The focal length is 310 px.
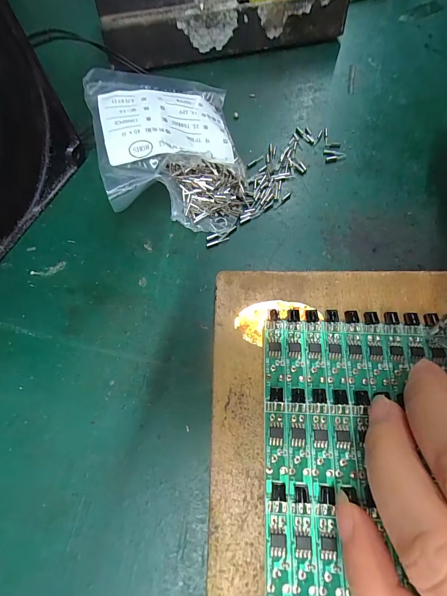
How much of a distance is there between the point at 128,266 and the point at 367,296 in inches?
4.47

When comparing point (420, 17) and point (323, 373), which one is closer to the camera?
point (323, 373)

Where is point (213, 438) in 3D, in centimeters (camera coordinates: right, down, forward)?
(-0.4, 5.3, 11.9)

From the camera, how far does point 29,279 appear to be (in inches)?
6.09

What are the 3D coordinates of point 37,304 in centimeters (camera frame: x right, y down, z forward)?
(-8.9, 0.3, 15.0)

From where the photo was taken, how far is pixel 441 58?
0.210 meters

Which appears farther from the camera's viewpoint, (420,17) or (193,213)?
(420,17)

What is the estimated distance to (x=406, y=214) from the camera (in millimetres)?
163

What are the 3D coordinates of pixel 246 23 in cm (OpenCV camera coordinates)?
(1.4, -17.3, 19.8)

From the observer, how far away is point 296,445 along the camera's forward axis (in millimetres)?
113

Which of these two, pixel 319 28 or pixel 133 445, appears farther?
pixel 319 28

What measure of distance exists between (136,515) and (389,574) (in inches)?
3.26

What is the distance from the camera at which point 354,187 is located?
0.171 metres

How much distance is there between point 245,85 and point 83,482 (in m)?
0.235

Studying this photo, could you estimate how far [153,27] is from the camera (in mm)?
192

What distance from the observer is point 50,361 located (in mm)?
139

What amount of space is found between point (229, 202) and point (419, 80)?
0.513ft

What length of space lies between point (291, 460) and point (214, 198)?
12.4cm

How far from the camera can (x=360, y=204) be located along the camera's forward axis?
166mm

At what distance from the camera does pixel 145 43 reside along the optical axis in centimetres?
19.7

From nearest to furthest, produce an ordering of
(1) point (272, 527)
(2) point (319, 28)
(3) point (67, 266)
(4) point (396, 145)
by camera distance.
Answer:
(1) point (272, 527) → (3) point (67, 266) → (4) point (396, 145) → (2) point (319, 28)

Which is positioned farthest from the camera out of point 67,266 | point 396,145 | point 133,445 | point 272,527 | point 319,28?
point 319,28

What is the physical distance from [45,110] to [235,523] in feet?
0.650
